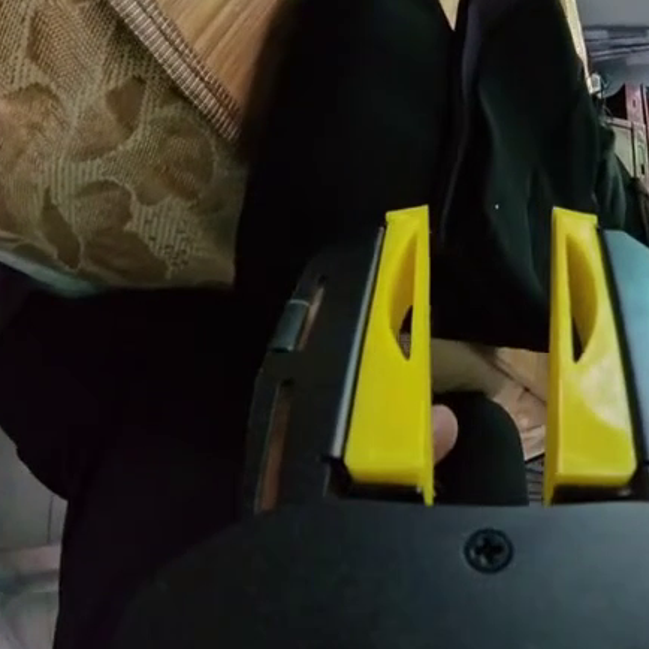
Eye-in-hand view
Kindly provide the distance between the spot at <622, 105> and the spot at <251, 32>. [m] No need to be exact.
2.78 metres

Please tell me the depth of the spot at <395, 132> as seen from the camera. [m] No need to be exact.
0.17 metres

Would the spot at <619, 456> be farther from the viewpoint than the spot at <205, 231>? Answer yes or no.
no

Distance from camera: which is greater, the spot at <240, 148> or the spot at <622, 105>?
the spot at <622, 105>

